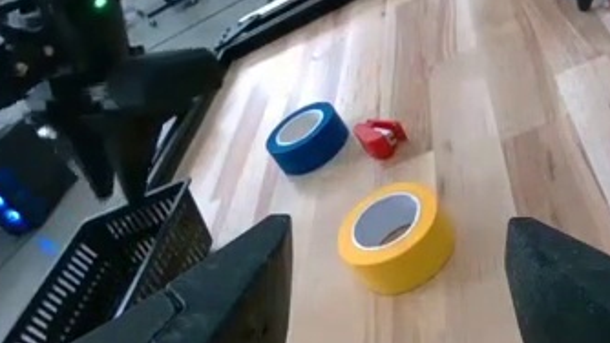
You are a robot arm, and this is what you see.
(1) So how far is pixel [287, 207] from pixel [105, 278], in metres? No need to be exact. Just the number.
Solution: 0.15
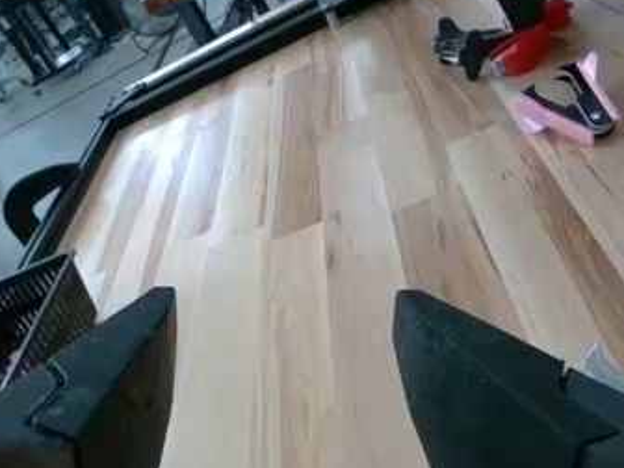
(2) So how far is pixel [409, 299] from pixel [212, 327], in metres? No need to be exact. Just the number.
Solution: 0.27
